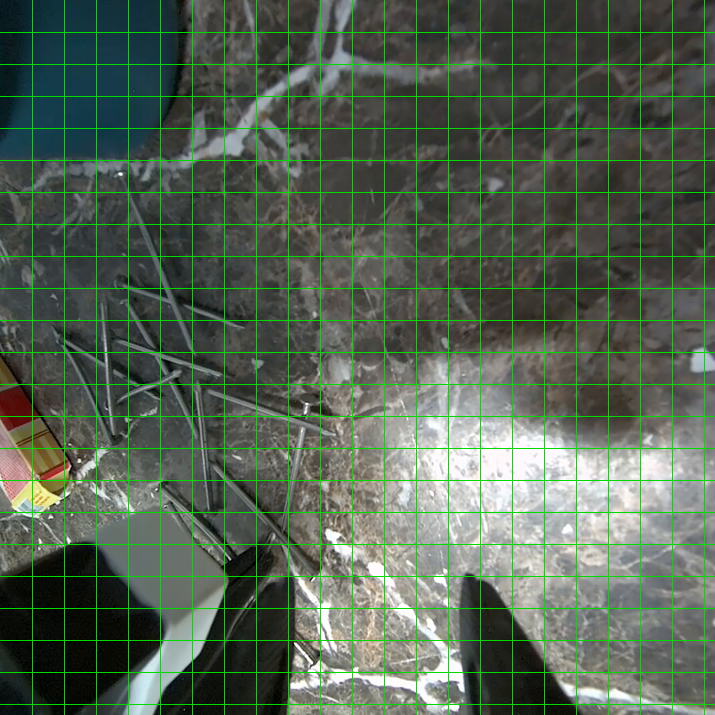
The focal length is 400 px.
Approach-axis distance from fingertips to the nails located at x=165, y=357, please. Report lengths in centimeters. Roughly 10.7 centimeters
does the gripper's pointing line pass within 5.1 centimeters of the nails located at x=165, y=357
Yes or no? No
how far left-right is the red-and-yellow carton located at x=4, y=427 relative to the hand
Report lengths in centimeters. 23.7 centimeters left
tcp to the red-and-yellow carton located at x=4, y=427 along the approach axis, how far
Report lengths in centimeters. Roughly 14.8 centimeters
